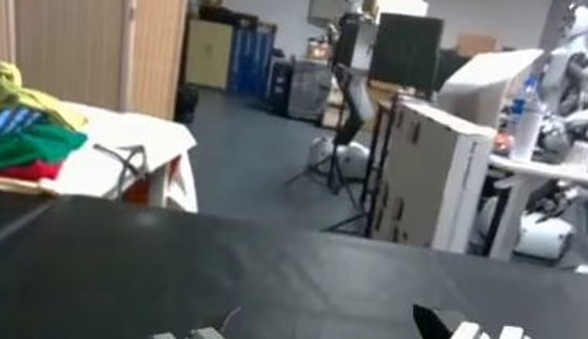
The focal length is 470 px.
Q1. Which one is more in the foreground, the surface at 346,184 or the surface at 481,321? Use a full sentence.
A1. Looking at the surface at 346,184 and the surface at 481,321, the camera sits closer to the surface at 481,321.

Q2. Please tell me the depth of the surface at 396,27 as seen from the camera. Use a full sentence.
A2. The distance from the camera to the surface at 396,27 is 7.3 ft.

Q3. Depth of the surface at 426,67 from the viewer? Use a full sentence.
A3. In this image, the depth of the surface at 426,67 is roughly 7.1 ft.

